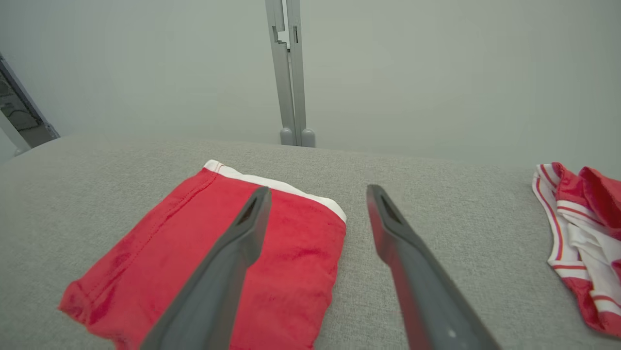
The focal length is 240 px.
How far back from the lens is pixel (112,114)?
82.4 centimetres
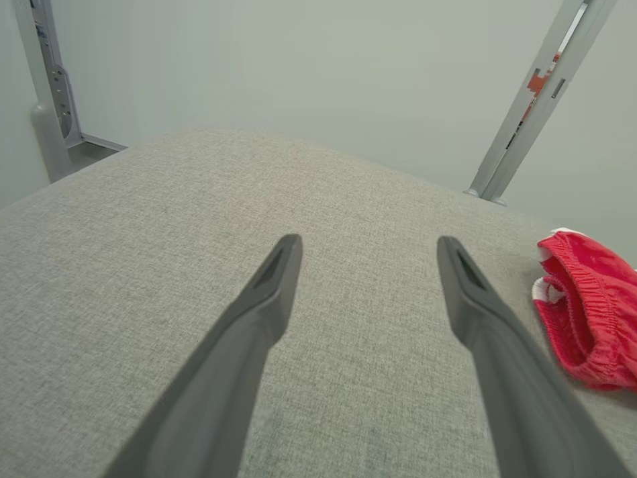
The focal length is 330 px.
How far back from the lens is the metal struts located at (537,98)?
55.2 centimetres
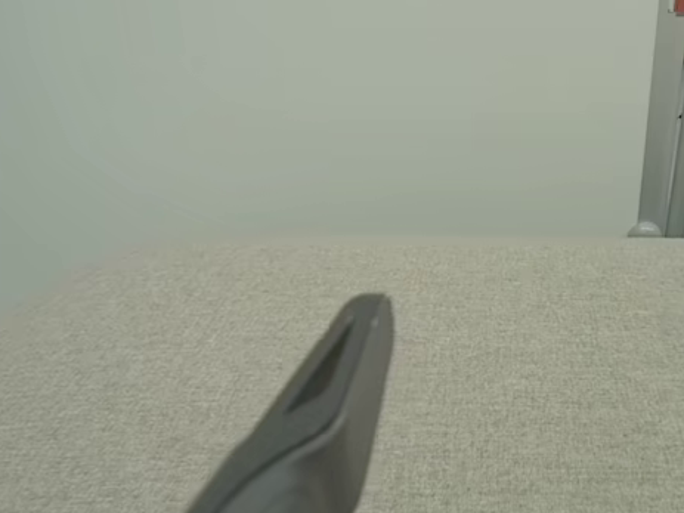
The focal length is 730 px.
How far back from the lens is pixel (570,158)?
74.6 centimetres
